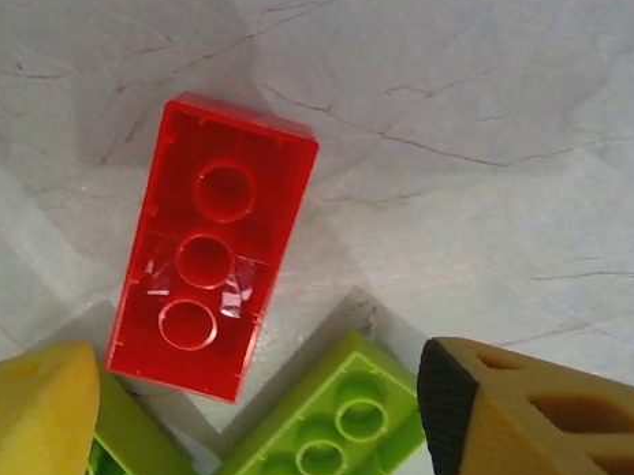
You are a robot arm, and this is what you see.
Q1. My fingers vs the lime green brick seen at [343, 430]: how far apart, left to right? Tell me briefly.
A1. About 2 cm to the right.

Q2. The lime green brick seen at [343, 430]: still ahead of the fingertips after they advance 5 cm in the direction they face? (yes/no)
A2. No.

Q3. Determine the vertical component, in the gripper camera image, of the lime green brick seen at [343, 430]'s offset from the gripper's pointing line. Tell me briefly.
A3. Nudge it 5 cm down.

